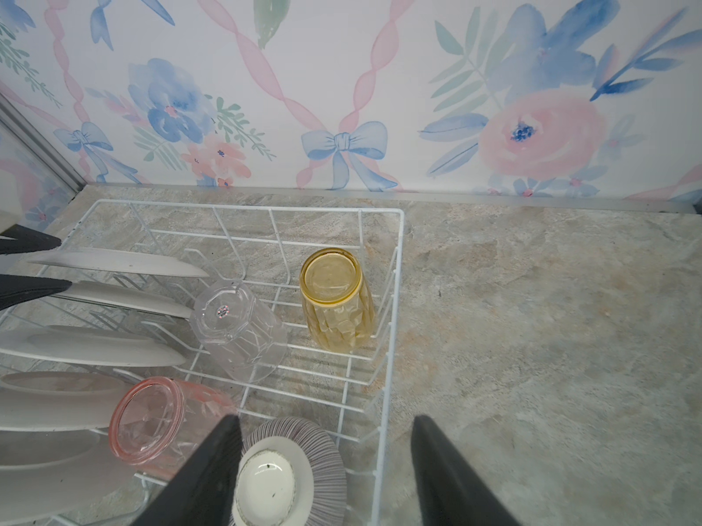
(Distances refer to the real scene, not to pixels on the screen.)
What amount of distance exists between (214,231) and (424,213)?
1.179 ft

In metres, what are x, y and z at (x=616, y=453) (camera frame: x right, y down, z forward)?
(0.235, 0.159, 0.286)

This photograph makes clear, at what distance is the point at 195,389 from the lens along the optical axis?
27.2 cm

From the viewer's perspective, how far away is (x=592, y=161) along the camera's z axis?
439 mm

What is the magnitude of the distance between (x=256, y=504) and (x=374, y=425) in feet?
0.44

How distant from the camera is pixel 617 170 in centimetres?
44.1

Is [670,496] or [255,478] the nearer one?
[255,478]

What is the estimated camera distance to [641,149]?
1.364 ft

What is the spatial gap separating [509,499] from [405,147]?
417 millimetres

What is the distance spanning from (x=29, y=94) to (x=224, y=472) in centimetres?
81.8

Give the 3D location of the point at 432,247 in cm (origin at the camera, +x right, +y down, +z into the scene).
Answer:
(11.4, -2.0, 43.6)

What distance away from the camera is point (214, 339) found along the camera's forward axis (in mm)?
266

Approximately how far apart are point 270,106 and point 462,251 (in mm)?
357

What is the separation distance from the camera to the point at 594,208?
1.467 feet

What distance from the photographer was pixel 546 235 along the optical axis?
427 mm

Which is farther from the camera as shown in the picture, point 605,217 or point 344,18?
point 605,217

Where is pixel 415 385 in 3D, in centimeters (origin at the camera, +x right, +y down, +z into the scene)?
(6.9, 12.7, 33.4)

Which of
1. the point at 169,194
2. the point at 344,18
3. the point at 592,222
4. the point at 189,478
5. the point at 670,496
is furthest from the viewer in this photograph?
the point at 169,194

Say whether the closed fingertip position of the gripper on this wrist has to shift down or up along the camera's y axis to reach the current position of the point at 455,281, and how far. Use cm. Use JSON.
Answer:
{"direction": "up", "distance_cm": 2.7}

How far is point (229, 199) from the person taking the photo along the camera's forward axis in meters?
0.55

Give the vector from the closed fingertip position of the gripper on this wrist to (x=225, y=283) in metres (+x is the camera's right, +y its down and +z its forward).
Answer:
(-0.122, -0.030, 0.204)

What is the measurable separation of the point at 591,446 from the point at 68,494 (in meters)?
0.45

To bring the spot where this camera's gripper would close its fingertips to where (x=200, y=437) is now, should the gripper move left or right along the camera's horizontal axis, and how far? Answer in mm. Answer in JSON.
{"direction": "left", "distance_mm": 125}

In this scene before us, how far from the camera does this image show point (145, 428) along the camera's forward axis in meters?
0.23

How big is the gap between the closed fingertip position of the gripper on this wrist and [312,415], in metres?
0.26

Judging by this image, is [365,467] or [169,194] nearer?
[365,467]

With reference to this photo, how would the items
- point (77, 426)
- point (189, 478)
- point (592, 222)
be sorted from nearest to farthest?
point (189, 478) → point (77, 426) → point (592, 222)
